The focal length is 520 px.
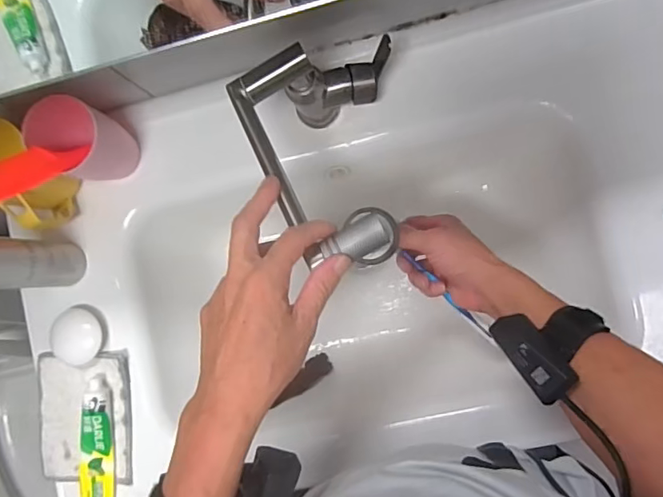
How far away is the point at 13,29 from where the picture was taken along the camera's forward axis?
62.9 centimetres

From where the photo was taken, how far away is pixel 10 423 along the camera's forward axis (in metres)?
1.150

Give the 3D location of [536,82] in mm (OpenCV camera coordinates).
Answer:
(217, -175, 546)

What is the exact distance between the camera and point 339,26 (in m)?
0.563

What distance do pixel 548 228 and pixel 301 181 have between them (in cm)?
28.2

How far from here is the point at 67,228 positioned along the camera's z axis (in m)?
0.624

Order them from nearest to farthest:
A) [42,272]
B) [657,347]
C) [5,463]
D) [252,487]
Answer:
[252,487] < [657,347] < [42,272] < [5,463]

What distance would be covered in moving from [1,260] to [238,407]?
32.1 centimetres

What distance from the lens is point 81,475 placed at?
1.973 ft

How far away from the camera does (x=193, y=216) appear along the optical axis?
0.630m

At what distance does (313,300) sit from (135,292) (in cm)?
33.6

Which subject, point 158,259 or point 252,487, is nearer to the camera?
point 252,487

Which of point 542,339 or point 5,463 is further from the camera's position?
point 5,463

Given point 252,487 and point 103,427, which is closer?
point 252,487

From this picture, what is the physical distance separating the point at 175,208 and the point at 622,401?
50.0 cm

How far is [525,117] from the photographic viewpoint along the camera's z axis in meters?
0.559

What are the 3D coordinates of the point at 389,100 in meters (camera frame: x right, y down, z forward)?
(0.065, -0.166, 0.586)

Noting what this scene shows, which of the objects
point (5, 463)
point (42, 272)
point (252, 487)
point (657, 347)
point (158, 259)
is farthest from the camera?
point (5, 463)

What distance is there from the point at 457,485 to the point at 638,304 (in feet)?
0.995

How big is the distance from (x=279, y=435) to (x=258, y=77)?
15.16 inches

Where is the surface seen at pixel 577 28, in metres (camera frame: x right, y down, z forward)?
(0.250, -0.224, 0.525)

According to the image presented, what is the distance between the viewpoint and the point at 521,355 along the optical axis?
1.289ft

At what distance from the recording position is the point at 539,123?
0.552 m
